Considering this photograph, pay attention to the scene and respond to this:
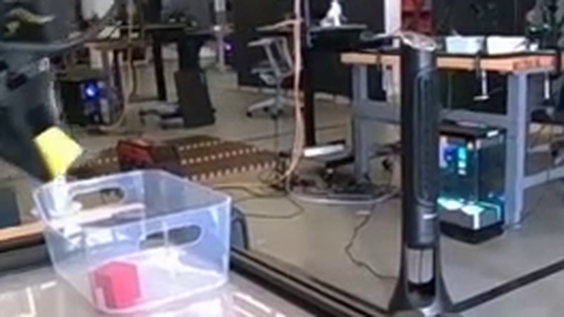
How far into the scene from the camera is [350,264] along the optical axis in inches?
119.58

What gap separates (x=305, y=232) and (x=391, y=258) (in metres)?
0.586

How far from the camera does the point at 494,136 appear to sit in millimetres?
3315

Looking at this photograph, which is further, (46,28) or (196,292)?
(196,292)

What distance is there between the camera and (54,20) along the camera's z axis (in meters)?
0.543

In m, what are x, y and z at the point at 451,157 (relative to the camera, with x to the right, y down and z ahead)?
(0.835, -0.004, 3.348)

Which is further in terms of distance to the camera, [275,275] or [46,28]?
[275,275]

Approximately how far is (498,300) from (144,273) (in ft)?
7.210

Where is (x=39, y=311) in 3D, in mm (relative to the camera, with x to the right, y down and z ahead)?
(-215, 138, 631)

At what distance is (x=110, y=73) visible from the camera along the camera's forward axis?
4.921 metres

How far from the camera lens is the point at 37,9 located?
1.764 ft

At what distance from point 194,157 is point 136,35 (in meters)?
0.933

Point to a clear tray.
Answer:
(136, 236)

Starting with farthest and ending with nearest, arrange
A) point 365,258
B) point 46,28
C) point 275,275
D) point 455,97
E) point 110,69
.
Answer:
point 110,69, point 455,97, point 365,258, point 275,275, point 46,28

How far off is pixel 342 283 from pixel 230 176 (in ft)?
6.503

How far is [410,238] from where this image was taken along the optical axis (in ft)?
8.490

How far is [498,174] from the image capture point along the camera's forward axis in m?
3.341

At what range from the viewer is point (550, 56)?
3.063 meters
